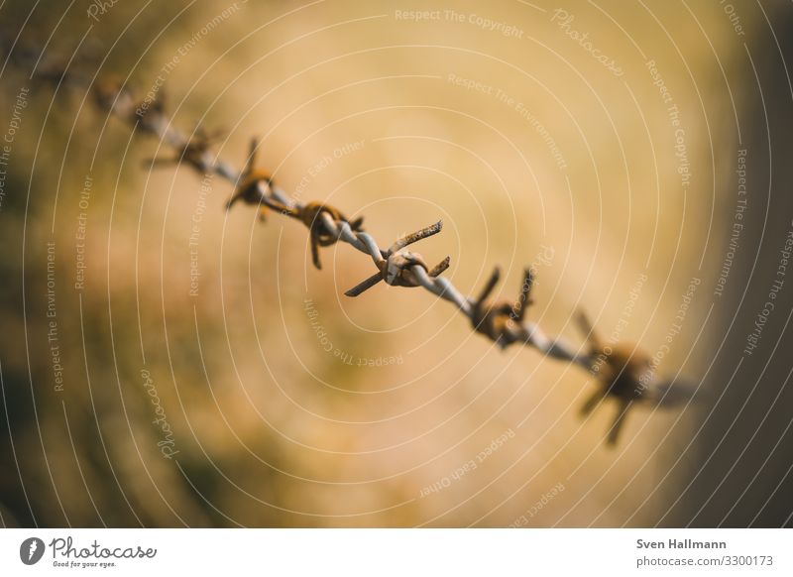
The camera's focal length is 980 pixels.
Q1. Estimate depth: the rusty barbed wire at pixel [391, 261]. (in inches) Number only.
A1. 12.7

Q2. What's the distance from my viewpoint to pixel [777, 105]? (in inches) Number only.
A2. 15.4

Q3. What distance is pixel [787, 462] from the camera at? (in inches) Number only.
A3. 15.9

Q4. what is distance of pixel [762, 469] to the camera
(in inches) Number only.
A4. 15.6

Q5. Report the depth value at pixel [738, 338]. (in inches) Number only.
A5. 15.4

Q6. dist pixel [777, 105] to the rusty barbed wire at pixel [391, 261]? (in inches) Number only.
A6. 7.1

